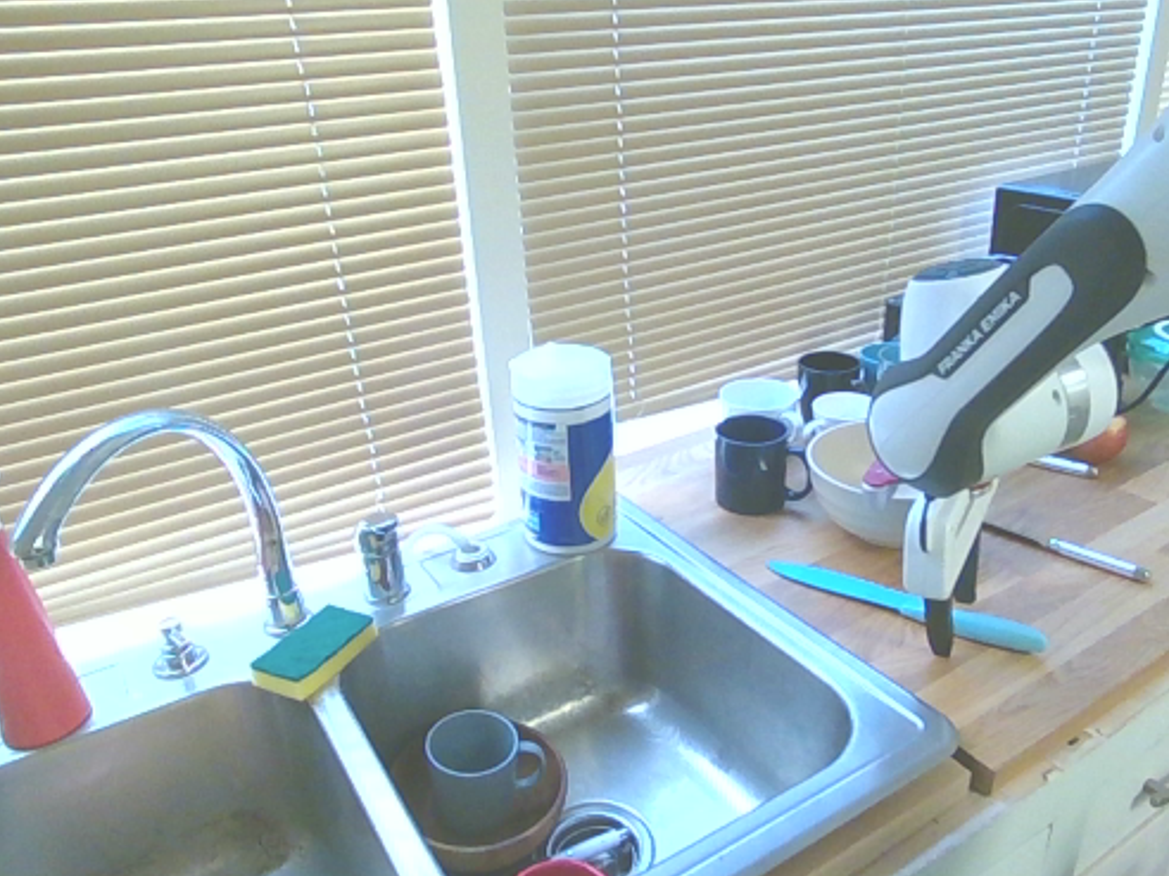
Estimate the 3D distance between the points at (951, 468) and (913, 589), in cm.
17.7
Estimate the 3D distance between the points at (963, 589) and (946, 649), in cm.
8.8
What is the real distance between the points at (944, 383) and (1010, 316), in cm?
7.0
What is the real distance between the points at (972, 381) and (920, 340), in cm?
15.5
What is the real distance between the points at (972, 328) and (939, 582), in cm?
25.8
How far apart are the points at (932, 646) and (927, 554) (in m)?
0.141
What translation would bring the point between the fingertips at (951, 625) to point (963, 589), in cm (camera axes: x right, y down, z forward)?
2.0, -2.9, 2.3
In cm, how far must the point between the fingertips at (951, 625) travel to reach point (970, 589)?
4.3
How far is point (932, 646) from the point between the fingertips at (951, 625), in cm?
4.9
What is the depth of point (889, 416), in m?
0.651
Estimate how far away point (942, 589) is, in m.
0.754
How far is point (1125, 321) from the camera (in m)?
0.513
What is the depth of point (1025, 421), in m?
0.635
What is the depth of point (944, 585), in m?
0.754
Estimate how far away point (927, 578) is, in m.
0.755
